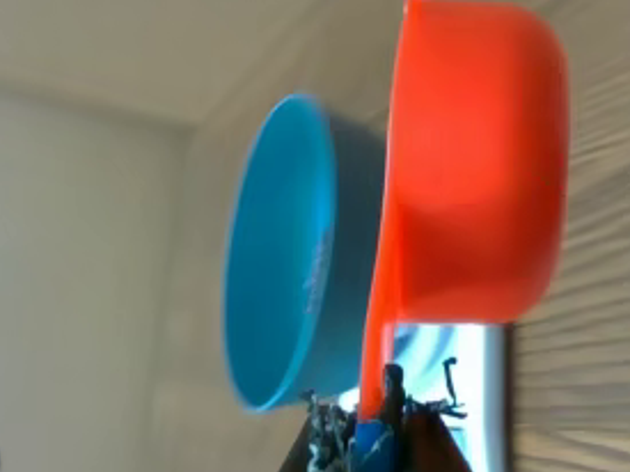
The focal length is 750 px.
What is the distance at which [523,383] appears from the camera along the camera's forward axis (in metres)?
0.349

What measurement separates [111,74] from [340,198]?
0.741m

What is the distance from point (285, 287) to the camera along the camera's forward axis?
0.478 metres

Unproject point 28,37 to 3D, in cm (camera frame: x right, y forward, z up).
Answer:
(-33.7, 90.7, 23.7)

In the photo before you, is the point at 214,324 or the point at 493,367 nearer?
the point at 493,367

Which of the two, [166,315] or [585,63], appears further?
[166,315]

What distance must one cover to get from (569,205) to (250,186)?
20.7cm

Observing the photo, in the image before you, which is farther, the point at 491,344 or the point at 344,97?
the point at 344,97

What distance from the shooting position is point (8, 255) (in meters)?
1.082

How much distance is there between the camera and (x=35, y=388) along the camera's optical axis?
1.093 metres

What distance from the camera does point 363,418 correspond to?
84 millimetres

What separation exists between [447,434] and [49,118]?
1114 millimetres

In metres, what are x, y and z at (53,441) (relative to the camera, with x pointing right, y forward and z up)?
(-0.355, 1.096, -0.280)

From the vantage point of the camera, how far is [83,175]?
113.3 cm

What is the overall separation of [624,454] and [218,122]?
80.0cm

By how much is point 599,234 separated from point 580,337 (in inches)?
1.80

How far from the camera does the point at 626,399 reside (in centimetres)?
28.9

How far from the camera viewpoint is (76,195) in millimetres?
1130

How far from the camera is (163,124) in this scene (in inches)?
45.82

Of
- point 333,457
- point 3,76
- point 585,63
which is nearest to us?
point 333,457

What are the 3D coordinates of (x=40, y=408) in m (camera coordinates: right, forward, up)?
(-0.373, 1.092, -0.235)

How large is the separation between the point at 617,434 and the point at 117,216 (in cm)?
96.5

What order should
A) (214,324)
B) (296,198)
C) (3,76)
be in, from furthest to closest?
(3,76) > (214,324) > (296,198)
